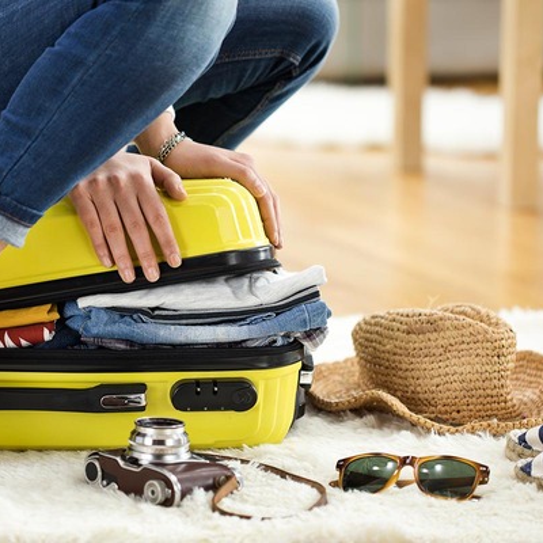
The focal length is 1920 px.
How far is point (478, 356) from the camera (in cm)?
190.0
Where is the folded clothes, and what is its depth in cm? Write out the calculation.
Pixel: (192, 333)
Opposite edges: (67, 325), (325, 325)
Span in the image = 325 - 67 = 258 px
Real span: about 24.3 cm
Distance = focal length * real span / span in the image = 1920 * 24.3 / 258 = 180.8 cm
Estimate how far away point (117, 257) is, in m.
1.790
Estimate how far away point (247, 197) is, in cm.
182.8
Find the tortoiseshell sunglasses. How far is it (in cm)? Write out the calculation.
Pixel: (424, 474)
Opposite edges: (337, 470), (486, 478)
Span in the image = sqrt((486 - 337)^2 + (478 - 470)^2) = 149 px
Real span: about 13.3 cm
Distance = focal length * real span / span in the image = 1920 * 13.3 / 149 = 171.4 cm
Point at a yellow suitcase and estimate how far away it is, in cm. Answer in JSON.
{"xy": [45, 375], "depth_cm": 181.0}
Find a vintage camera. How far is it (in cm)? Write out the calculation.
Pixel: (156, 464)
Opposite edges: (86, 460), (238, 474)
Span in the image = sqrt((238 - 86)^2 + (474 - 460)^2) = 153 px
Real span: about 13.5 cm
Distance = focal length * real span / span in the image = 1920 * 13.5 / 153 = 169.4 cm
